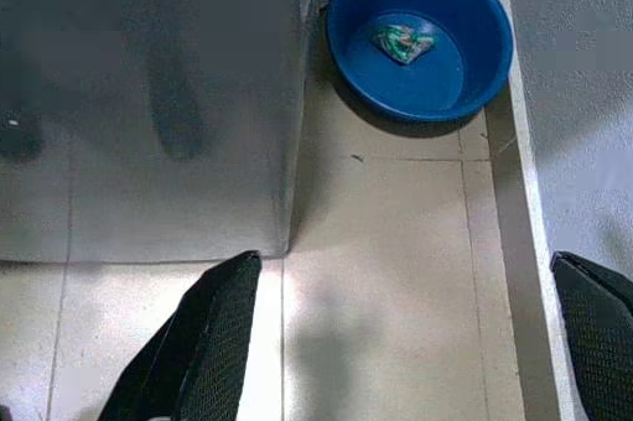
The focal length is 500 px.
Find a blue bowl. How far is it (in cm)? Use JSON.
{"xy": [461, 69], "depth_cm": 84.7}
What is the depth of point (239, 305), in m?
0.10
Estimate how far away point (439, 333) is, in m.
0.71
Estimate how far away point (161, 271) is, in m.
0.67
